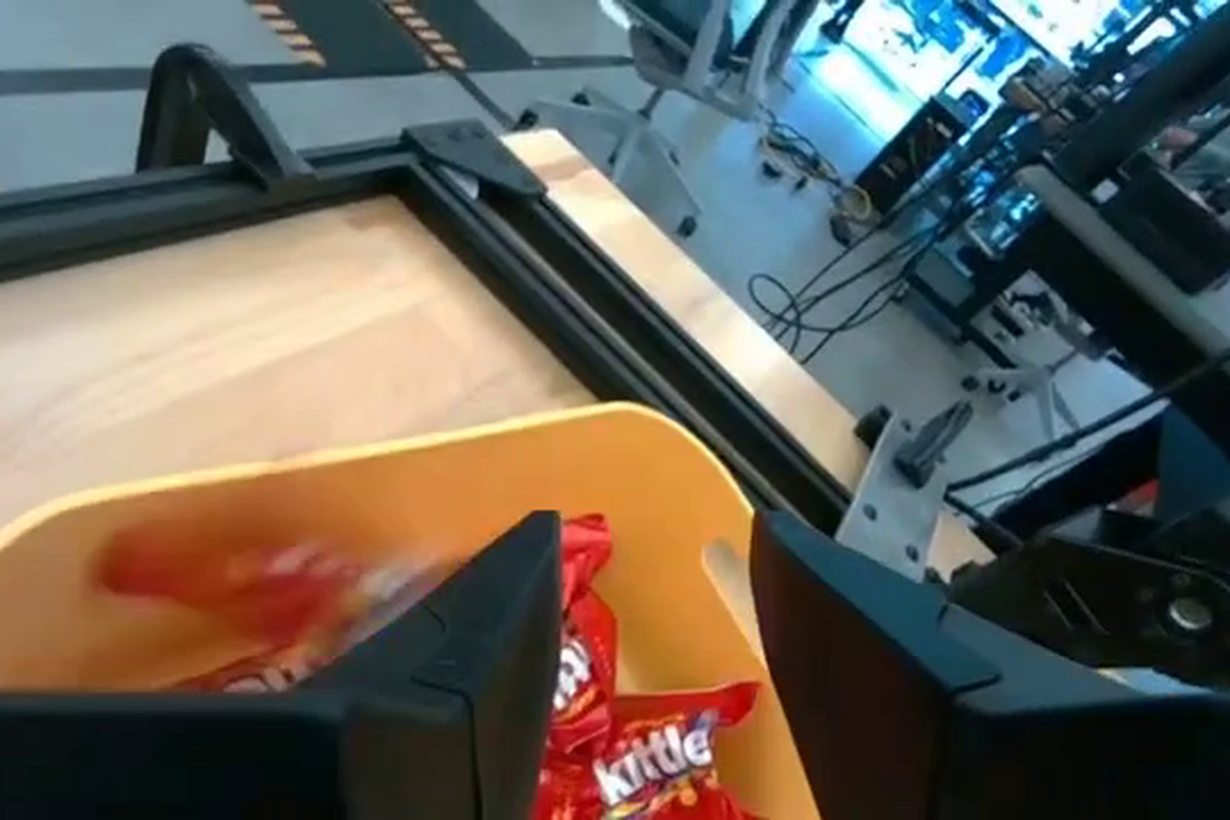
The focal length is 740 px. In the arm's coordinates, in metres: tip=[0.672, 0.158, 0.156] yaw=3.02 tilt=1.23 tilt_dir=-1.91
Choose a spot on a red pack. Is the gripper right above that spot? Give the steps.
Red pack: at (650, 777)
Where the gripper would land: below the picture
Offset right in the picture: about 0.079 m
Offset up in the picture: about 0.022 m
Picture right, in the arm's axes = (cos(yaw), sin(yaw)) = (cos(3.02), sin(3.02)) = (-0.993, 0.121)
Picture up, in the arm's axes = (-sin(yaw), cos(yaw)) = (-0.121, -0.993)
Move = offset right * picture right + offset up * picture up = 0.079 * (-0.993, 0.121) + 0.022 * (-0.121, -0.993) = (-0.081, -0.012) m
Target = tip + move = (0.672, 0.158) + (-0.081, -0.012) = (0.591, 0.146) m
Distance to move = sqrt((-0.081)^2 + (-0.012)^2) = 0.082 m
Lined up (within 0.02 m)? 0.082 >= 0.02, so no
